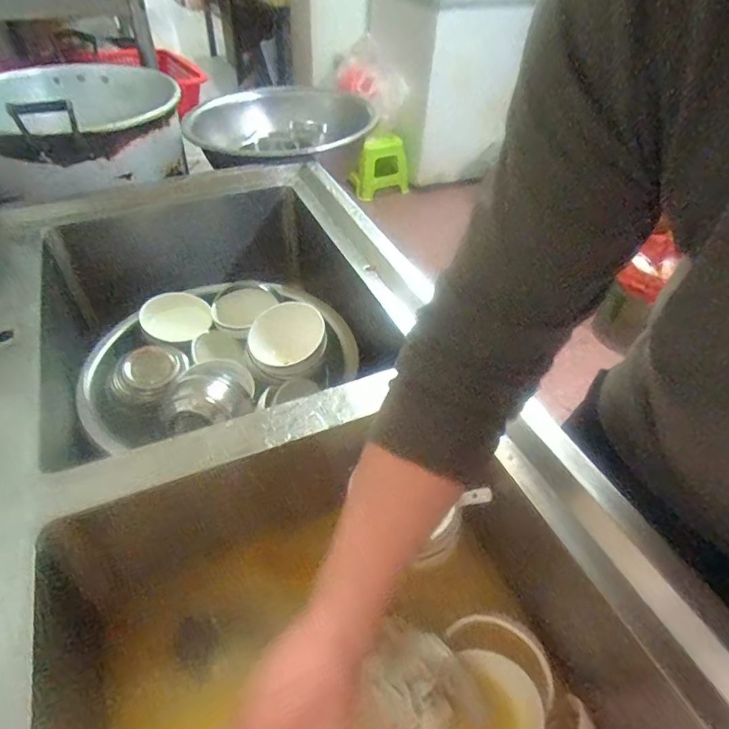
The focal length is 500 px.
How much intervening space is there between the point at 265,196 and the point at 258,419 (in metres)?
0.544

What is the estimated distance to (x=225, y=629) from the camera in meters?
0.513

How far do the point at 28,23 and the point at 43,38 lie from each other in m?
0.045

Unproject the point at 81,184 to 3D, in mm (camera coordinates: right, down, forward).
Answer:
(-499, -318, 880)

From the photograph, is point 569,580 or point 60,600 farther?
point 569,580

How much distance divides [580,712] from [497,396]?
31.2 cm

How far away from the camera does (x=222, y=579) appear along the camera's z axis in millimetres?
515

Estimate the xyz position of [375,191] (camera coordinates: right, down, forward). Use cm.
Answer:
(5.3, -87.4, 252.8)

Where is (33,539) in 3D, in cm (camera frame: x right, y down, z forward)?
(-28.5, 15.1, 43.0)

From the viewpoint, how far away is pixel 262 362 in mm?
712

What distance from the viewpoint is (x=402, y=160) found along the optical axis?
2485 mm

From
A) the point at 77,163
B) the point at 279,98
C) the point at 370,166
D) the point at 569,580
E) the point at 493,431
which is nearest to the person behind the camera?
the point at 493,431

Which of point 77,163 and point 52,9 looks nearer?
point 77,163

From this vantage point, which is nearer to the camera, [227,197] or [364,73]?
[227,197]

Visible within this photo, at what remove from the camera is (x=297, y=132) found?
115.6cm

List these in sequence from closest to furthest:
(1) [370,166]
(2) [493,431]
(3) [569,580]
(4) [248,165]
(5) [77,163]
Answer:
(2) [493,431]
(3) [569,580]
(5) [77,163]
(4) [248,165]
(1) [370,166]

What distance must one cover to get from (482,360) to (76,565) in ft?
1.314

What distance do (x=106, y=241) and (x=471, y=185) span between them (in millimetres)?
2252

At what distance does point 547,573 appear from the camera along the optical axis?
0.517 m

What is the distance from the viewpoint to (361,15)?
2.357 meters

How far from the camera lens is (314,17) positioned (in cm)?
217.6

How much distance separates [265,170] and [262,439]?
62.3cm

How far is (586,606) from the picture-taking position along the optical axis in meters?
0.496
